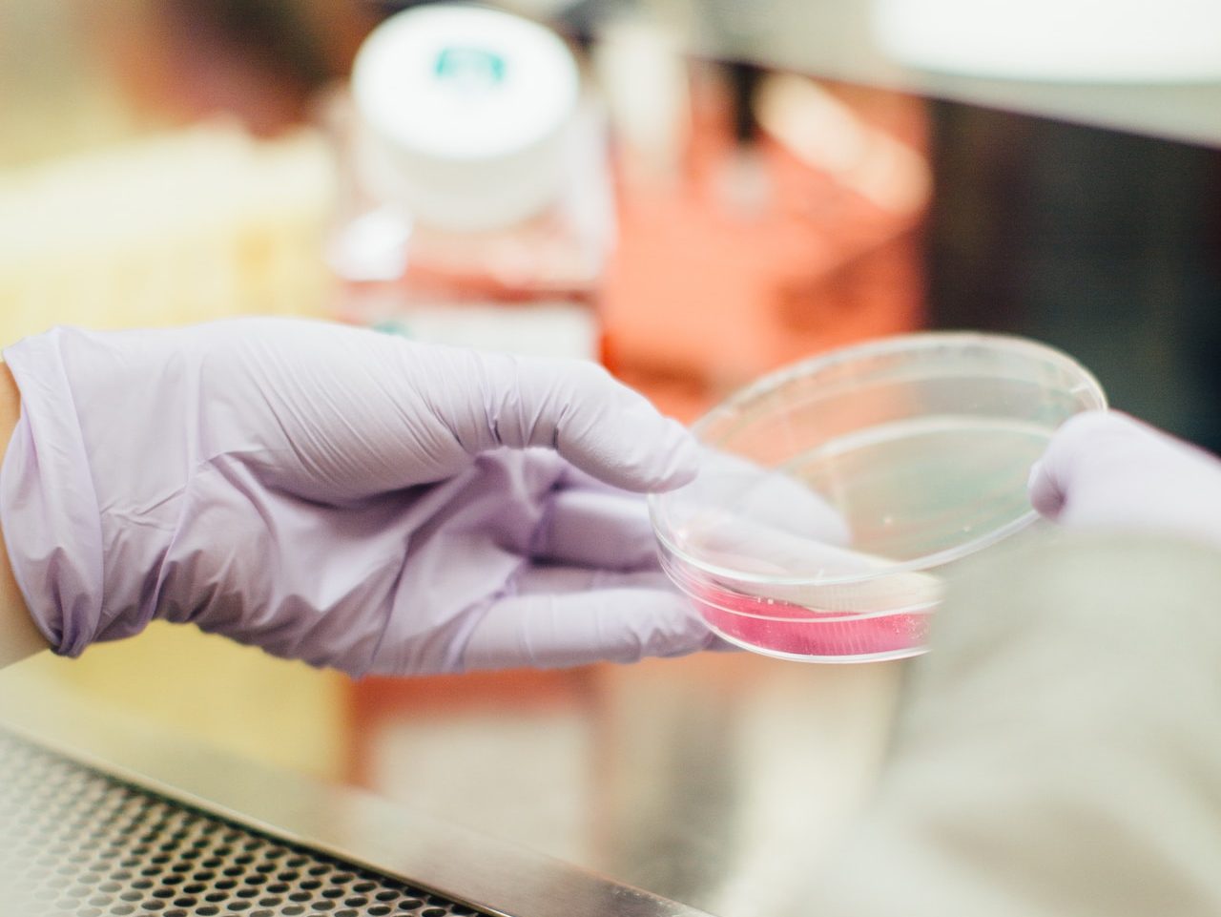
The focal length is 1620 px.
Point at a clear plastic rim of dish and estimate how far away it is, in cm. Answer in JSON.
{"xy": [849, 357], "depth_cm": 37.2}
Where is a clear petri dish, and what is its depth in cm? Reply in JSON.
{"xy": [862, 489], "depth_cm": 37.0}
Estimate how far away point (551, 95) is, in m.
0.454
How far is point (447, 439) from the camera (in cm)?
31.3
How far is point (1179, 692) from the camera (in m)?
0.227
